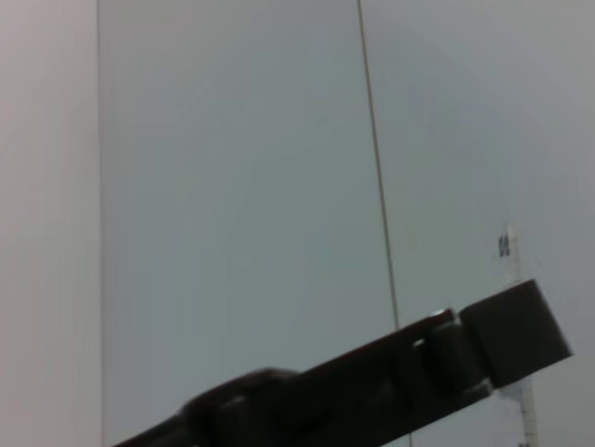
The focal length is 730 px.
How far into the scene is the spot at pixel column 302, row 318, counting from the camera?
61.8 centimeters
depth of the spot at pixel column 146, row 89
83.5 centimeters
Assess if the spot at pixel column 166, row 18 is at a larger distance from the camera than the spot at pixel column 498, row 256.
Yes
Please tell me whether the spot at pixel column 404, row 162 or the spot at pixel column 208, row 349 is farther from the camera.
The spot at pixel column 208, row 349
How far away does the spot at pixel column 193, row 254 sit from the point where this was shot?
73.4 centimeters
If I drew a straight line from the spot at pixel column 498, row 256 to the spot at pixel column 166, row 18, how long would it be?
49.9 centimeters
